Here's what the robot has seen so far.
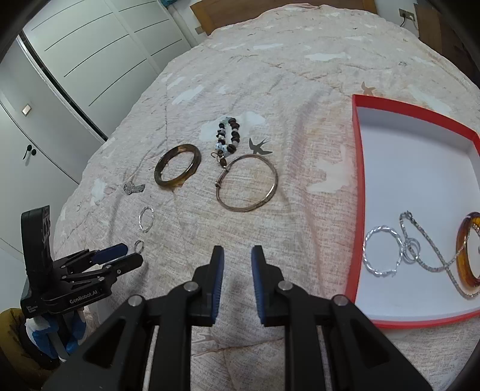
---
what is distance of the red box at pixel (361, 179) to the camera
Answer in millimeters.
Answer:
114 mm.
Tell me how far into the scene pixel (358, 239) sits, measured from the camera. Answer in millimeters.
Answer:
103 mm.
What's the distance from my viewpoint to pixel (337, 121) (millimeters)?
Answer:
183 mm.
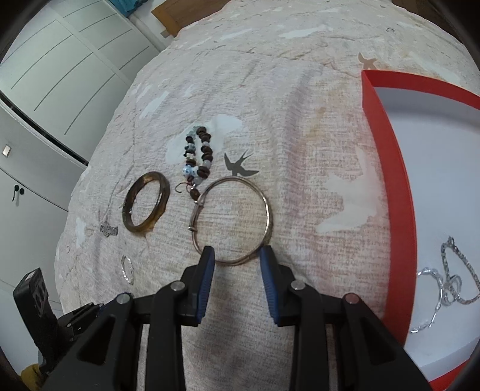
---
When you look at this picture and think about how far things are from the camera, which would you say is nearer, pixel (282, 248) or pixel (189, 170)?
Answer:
Pixel (282, 248).
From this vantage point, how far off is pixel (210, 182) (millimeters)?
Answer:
160 mm.
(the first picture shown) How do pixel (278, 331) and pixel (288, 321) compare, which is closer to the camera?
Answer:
Pixel (288, 321).
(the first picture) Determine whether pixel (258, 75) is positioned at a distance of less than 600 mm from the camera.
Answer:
Yes.
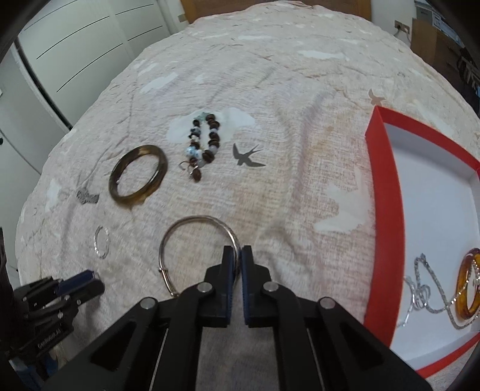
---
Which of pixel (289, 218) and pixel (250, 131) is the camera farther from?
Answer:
Pixel (250, 131).
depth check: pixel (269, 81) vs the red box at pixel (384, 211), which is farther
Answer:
Pixel (269, 81).
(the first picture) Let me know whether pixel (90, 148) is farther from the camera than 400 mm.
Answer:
Yes.
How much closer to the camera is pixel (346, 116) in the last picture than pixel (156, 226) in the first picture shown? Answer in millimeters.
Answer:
65 mm.
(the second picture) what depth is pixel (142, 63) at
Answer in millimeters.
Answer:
1110 mm.
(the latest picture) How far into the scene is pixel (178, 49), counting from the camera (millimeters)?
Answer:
489 mm.
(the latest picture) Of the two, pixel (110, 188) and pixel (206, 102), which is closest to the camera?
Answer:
Pixel (110, 188).
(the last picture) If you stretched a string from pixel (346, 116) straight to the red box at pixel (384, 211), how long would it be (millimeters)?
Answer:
121 mm.
